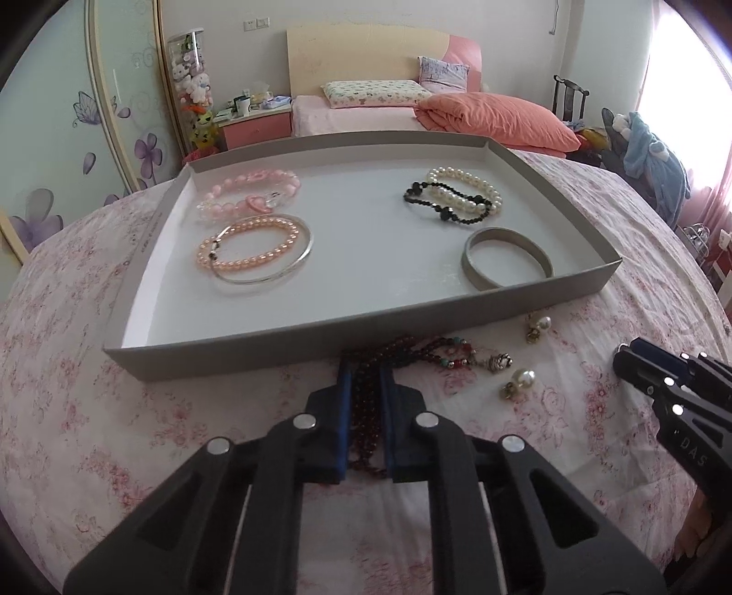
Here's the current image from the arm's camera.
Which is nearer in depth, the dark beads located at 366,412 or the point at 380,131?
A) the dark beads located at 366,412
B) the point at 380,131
A)
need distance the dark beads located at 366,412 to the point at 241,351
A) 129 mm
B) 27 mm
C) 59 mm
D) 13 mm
C)
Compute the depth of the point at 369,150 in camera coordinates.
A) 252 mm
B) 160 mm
A)
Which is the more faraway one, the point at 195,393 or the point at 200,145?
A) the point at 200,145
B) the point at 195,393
A)
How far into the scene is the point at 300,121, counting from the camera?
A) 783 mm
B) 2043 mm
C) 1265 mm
C)
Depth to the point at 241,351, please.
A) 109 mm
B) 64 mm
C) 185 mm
A)
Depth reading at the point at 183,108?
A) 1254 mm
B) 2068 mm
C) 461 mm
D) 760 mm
A)
